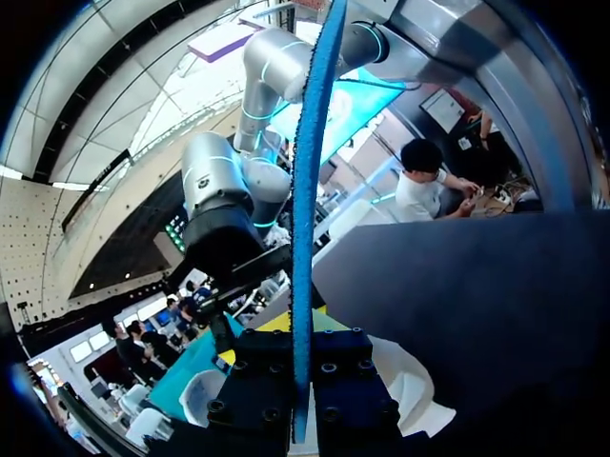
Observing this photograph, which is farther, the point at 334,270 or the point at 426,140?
the point at 426,140

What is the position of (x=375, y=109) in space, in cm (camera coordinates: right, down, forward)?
(55.5, -96.4, 127.9)

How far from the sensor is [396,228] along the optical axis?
0.556 meters

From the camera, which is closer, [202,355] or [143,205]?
[202,355]

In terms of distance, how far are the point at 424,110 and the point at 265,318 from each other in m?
1.922

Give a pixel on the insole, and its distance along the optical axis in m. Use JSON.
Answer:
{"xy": [306, 210], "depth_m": 0.061}

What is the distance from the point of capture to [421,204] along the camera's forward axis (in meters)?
1.116

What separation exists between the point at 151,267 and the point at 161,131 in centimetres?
479.4

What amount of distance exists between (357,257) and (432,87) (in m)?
1.927

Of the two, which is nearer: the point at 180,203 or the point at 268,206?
the point at 268,206

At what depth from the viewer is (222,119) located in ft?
16.219

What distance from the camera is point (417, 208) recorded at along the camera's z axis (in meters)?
1.118

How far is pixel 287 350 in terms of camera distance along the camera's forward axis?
7.0 cm

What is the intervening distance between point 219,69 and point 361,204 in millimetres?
5002

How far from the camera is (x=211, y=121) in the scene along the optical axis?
486.1cm

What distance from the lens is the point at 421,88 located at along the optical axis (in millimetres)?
1246

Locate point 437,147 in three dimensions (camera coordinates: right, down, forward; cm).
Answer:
(74.4, -48.0, 86.9)

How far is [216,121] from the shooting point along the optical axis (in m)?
4.904
